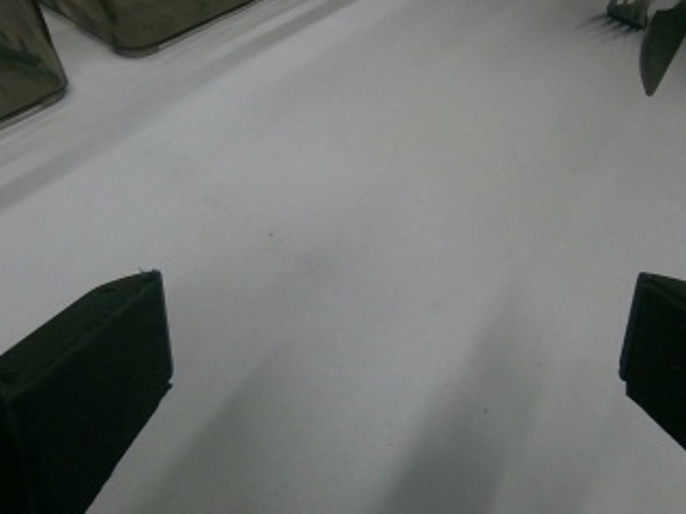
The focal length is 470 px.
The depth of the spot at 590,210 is 0.175 m.
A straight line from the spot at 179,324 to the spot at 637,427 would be 0.131 m long.
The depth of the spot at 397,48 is 0.223 m.
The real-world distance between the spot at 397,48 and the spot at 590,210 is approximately 0.117 m.
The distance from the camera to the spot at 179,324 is 0.129 m.
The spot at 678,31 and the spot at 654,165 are 0.133 m apart.
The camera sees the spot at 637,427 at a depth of 0.127 m.
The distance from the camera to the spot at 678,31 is 0.267 m.
